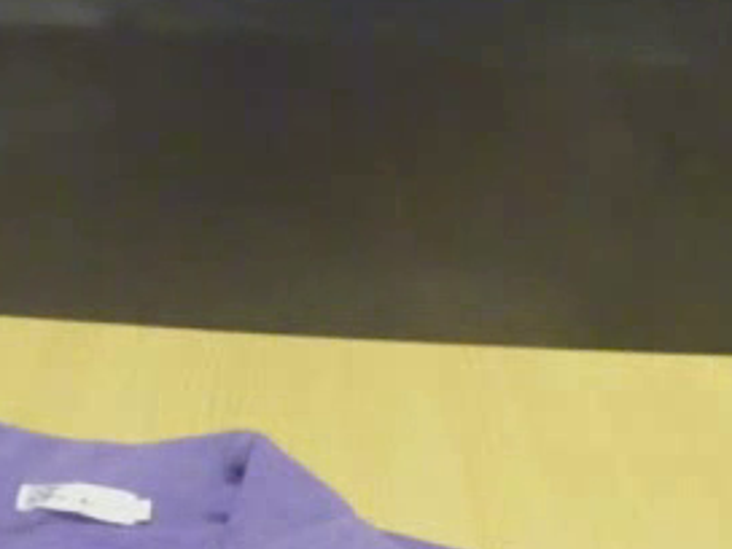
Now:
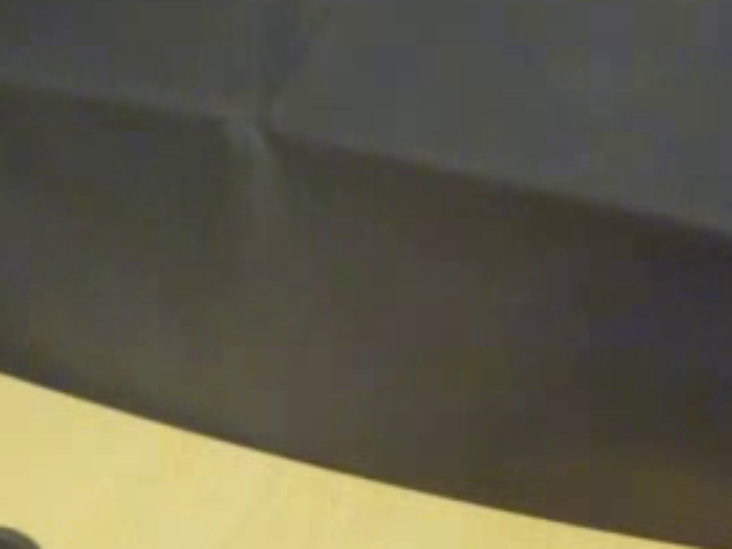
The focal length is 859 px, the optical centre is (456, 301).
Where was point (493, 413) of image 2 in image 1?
out of view
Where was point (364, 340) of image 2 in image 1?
out of view
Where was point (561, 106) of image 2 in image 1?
out of view
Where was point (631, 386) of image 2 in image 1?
out of view
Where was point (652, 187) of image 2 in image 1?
out of view
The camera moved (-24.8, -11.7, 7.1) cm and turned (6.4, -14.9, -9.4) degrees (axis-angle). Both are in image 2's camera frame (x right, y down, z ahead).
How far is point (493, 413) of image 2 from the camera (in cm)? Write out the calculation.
Same point in image 1: out of view, so can't triangulate
Estimated depth ≈ 45.0 cm
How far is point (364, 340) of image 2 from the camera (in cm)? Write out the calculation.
Same point in image 1: out of view, so can't triangulate
Estimated depth ≈ 45.5 cm
